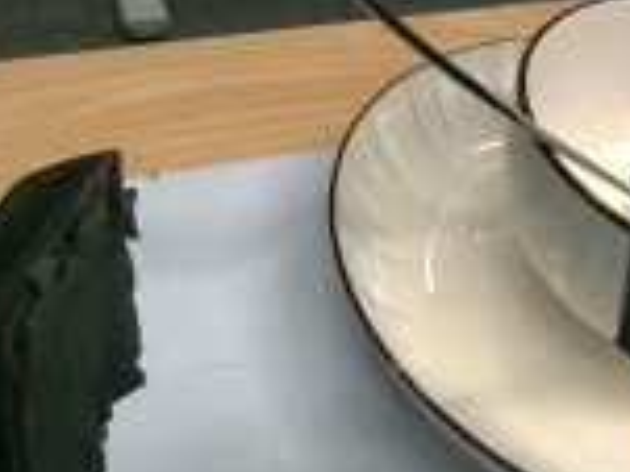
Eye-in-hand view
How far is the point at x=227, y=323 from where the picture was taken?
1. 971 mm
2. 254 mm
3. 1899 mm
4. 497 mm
2
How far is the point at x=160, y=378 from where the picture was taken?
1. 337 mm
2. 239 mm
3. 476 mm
2
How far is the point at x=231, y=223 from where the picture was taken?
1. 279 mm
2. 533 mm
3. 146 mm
1
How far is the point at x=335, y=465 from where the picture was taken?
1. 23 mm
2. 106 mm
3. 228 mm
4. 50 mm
3
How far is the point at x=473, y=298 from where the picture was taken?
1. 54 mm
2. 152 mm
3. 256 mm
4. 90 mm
3
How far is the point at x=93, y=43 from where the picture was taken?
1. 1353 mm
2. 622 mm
1
